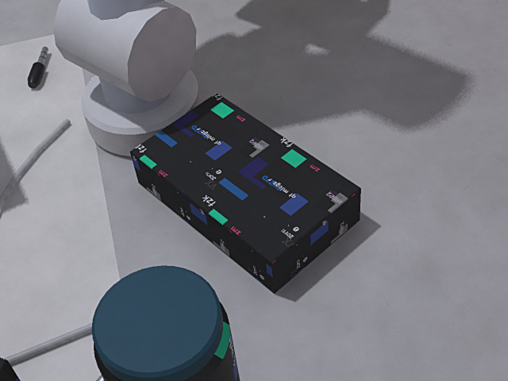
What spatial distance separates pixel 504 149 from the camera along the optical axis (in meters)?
0.664

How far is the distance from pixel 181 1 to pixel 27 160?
0.879ft

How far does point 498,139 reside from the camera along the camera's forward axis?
67.3 cm

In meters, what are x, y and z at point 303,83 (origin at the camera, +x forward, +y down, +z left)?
(0.741, -0.103, -0.048)

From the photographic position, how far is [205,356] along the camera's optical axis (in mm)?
414

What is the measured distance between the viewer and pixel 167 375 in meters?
0.404

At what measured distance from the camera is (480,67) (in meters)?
0.737

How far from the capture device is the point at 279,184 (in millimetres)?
602

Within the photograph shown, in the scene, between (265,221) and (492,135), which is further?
(492,135)

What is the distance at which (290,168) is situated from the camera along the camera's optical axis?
2.009ft

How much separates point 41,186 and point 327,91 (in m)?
0.277

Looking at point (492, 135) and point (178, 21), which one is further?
point (492, 135)

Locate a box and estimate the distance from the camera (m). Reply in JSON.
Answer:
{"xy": [248, 190], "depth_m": 0.601}

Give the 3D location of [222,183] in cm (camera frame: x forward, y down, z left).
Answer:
(60.7, -0.5, 2.5)

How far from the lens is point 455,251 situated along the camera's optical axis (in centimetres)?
59.7

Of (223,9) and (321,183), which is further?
(223,9)

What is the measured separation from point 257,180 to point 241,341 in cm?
12.7

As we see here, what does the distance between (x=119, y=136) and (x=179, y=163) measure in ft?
0.251
